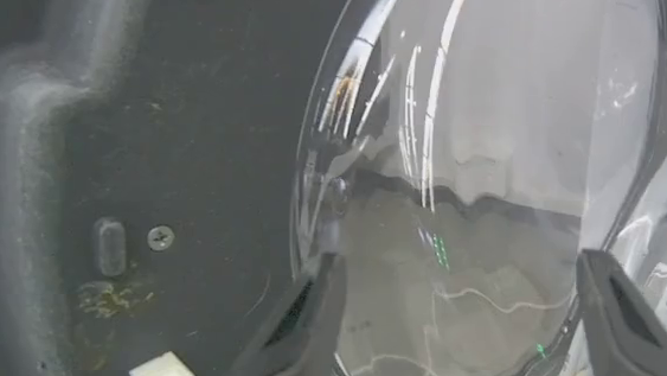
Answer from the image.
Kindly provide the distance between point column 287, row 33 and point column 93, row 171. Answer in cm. 6.4
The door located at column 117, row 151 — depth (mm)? 162
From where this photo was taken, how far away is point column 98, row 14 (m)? 0.154
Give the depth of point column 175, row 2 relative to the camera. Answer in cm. 16.0
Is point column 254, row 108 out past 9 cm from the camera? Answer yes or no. yes
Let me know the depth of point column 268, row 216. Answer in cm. 18.8
